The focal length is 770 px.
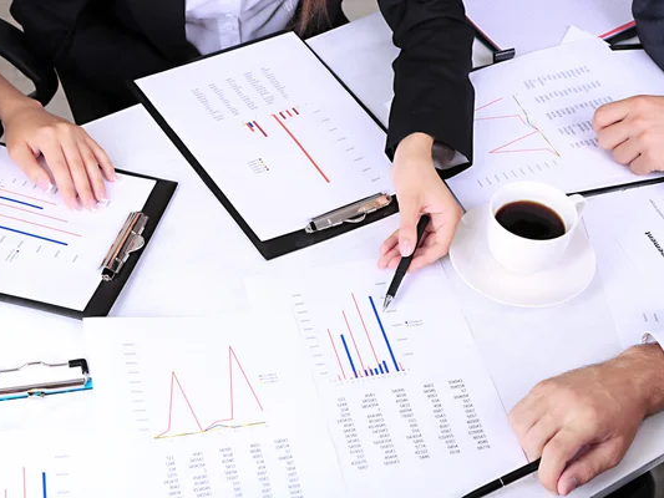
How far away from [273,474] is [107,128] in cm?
62

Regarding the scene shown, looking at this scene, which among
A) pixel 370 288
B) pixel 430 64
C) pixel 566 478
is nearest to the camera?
pixel 566 478

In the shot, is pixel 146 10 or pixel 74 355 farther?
pixel 146 10

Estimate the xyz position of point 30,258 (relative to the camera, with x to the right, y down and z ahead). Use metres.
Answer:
(-0.39, 0.01, 0.98)

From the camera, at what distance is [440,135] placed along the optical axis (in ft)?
3.65

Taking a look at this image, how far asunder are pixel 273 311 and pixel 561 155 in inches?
20.6

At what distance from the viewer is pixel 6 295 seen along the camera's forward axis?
3.08 ft

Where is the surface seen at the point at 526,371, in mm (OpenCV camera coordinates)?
(236, 149, 935)

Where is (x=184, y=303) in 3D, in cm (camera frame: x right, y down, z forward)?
(-19, 7, 97)

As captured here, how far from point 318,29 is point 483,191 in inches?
19.4

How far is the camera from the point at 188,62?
1.27m

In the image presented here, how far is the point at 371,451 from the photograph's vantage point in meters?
0.85

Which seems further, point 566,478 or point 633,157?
point 633,157

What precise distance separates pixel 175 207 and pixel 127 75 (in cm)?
49

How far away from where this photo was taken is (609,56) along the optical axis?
4.36ft

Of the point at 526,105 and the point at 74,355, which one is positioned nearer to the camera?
the point at 74,355

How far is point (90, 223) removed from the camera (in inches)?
40.6

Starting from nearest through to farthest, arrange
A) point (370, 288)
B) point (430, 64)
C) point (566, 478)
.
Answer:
point (566, 478), point (370, 288), point (430, 64)

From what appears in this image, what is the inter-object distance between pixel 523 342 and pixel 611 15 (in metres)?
0.75

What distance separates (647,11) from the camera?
130 cm

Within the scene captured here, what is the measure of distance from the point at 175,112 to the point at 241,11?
337 mm

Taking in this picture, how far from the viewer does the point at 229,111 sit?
119 centimetres

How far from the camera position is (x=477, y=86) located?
1269 millimetres
